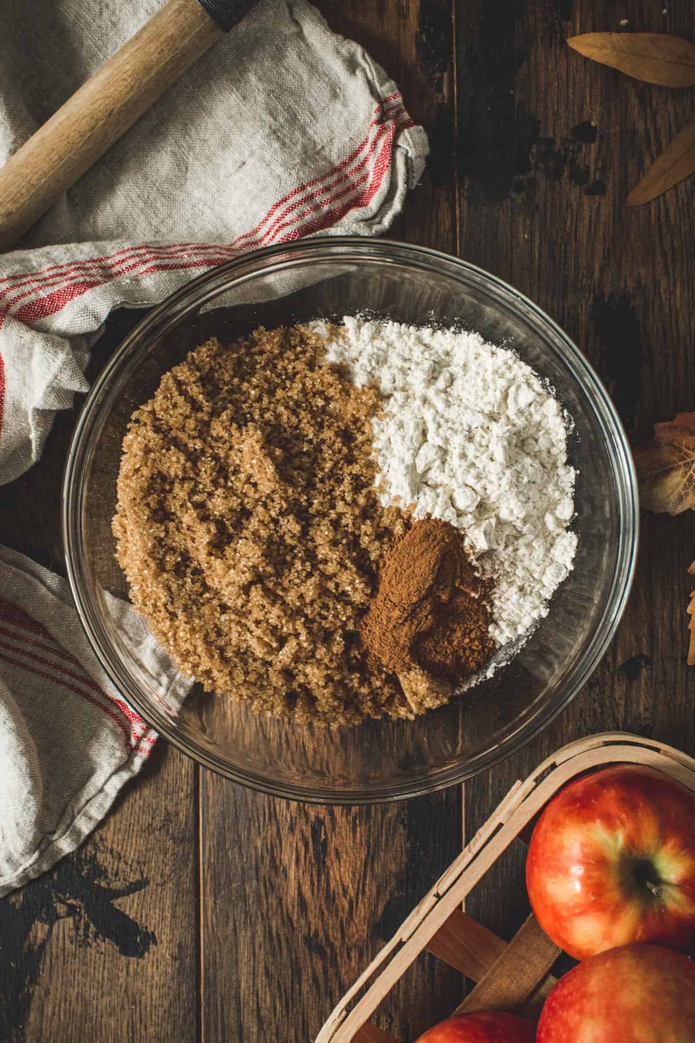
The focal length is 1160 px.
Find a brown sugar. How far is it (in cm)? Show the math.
Position in the image: (260, 527)
Endpoints: (223, 345), (298, 718)
Apparent span = sqrt((298 - 223)^2 + (718 - 345)^2) = 380 px
Real span ≈ 16.1 cm
Depth = focal length * real span / apparent span = 1160 * 16.1 / 380 = 49.1 cm
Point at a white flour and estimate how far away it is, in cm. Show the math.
Position in the image: (470, 452)
Endpoints: (388, 323), (555, 589)
Apparent span = sqrt((555 - 388)^2 + (589 - 323)^2) = 314 px
Real span ≈ 13.5 cm
Depth = focal length * real span / apparent span = 1160 * 13.5 / 314 = 49.9 cm
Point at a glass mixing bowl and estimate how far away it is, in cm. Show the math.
Position in the image: (468, 714)
Endpoints: (251, 255), (460, 780)
Apparent span = sqrt((460 - 251)^2 + (780 - 255)^2) = 565 px
Real span ≈ 25.6 cm
Depth = focal length * real span / apparent span = 1160 * 25.6 / 565 = 52.6 cm
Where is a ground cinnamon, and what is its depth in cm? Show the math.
Position in the image: (428, 615)
Endpoints: (426, 708), (430, 518)
Apparent span = sqrt((430 - 426)^2 + (708 - 518)^2) = 190 px
Real span ≈ 8.0 cm
Depth = focal length * real span / apparent span = 1160 * 8.0 / 190 = 48.8 cm
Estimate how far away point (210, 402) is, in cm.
49.9
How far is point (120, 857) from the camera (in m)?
0.547
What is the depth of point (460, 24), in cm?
54.3
